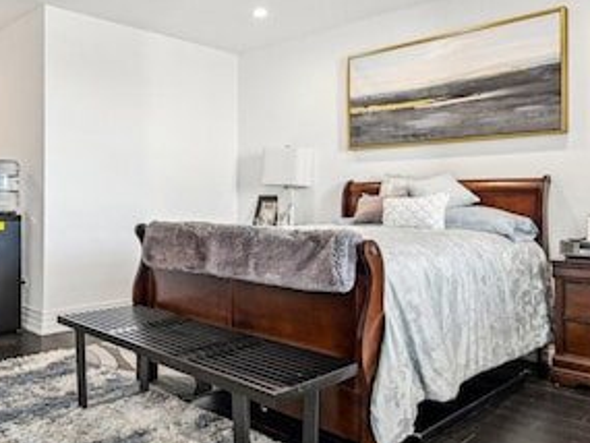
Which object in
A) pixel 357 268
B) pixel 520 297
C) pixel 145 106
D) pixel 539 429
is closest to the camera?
pixel 357 268

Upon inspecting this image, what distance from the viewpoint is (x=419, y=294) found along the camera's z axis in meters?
2.45

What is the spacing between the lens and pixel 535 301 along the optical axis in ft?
11.9

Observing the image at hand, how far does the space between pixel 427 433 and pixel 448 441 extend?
3.6 inches

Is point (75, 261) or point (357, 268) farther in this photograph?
point (75, 261)

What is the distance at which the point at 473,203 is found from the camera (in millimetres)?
4146

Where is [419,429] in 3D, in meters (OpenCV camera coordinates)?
(0.54, 0.95, 2.73)

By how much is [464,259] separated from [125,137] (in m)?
3.08

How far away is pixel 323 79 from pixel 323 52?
0.25 m

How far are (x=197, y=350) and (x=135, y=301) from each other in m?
1.09

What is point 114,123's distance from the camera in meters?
4.58

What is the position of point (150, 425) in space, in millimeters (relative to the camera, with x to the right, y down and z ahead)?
(-669, 915, 2458)

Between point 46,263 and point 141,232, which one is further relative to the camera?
point 46,263

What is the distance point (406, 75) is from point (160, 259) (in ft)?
8.84

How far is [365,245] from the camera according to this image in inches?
87.5

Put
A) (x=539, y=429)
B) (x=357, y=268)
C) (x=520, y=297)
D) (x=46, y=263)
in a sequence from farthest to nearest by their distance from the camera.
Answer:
(x=46, y=263)
(x=520, y=297)
(x=539, y=429)
(x=357, y=268)

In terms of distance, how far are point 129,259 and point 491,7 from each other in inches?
138

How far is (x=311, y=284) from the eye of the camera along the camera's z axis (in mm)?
2287

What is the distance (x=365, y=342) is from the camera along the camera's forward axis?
219 centimetres

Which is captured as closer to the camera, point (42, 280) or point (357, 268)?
point (357, 268)

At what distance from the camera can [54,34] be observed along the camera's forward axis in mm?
4073

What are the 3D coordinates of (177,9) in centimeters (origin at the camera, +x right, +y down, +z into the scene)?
(-98, -175, 429)

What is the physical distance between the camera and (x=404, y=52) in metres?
4.58
